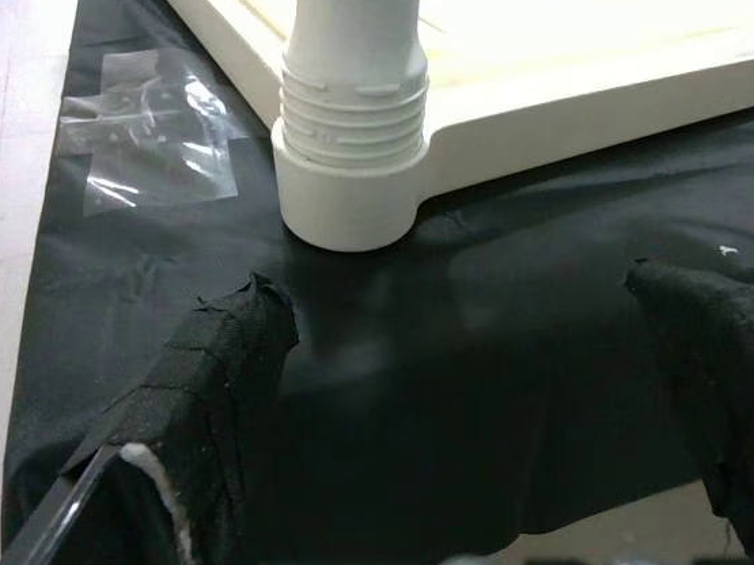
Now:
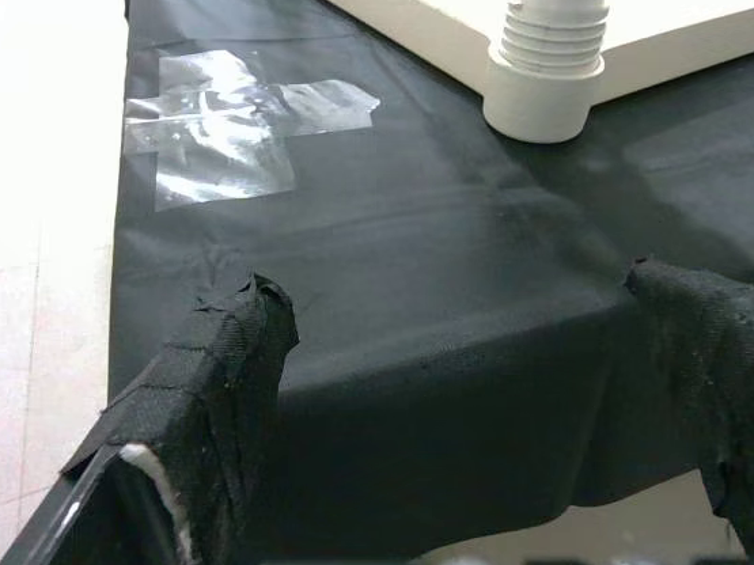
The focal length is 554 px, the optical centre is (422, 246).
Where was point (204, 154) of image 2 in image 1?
[141, 157]
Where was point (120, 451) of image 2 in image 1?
on the gripper
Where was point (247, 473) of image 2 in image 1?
on the gripper
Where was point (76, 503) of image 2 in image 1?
on the gripper
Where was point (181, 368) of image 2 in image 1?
on the gripper
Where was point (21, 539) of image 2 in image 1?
on the gripper
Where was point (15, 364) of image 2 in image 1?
out of view
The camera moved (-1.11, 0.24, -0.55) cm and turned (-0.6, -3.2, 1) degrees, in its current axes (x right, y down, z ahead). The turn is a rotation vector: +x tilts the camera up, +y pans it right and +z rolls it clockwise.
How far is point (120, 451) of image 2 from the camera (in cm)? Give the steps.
In image 1: it moves with the camera, so can't triangulate
Depth: about 5.8 cm
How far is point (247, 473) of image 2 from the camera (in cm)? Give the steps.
In image 1: it moves with the camera, so can't triangulate
Depth: about 8.2 cm
